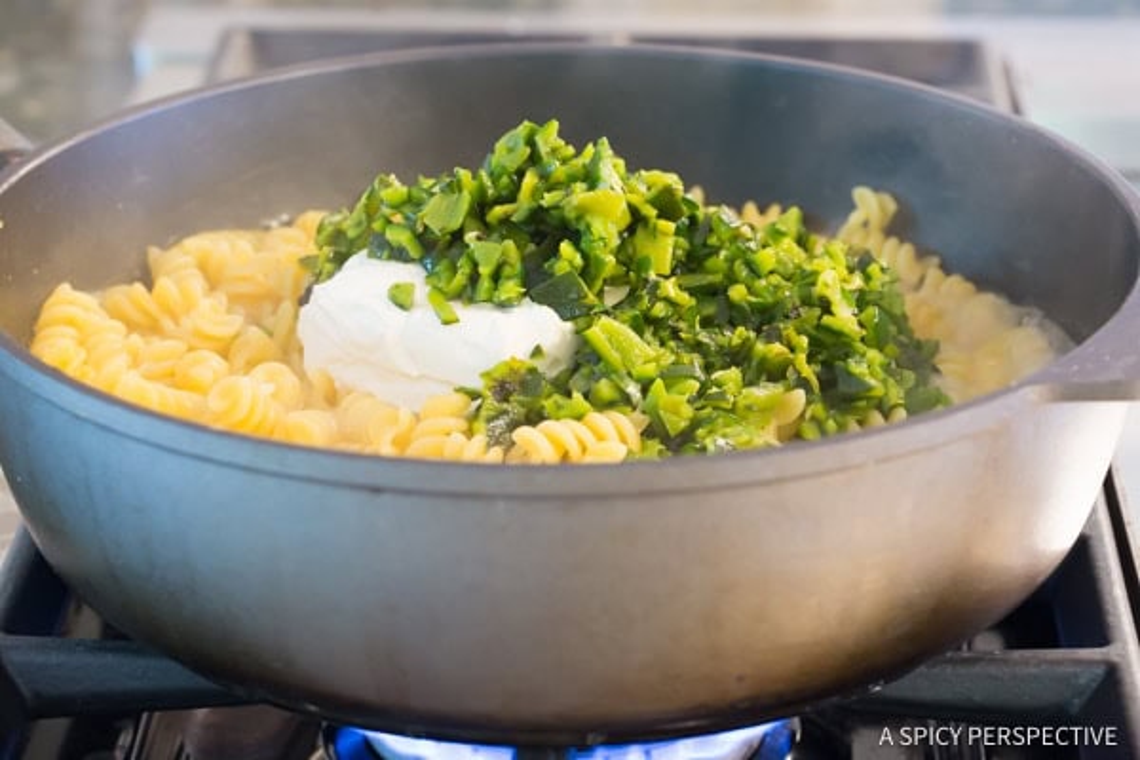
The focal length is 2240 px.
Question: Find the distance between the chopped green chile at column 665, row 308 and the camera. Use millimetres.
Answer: approximately 589 millimetres

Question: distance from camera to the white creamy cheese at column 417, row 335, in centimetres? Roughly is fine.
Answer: approximately 58 centimetres

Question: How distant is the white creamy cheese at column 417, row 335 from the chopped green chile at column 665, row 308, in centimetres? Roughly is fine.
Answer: approximately 7 centimetres

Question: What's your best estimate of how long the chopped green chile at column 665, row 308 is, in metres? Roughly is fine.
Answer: approximately 0.17 metres

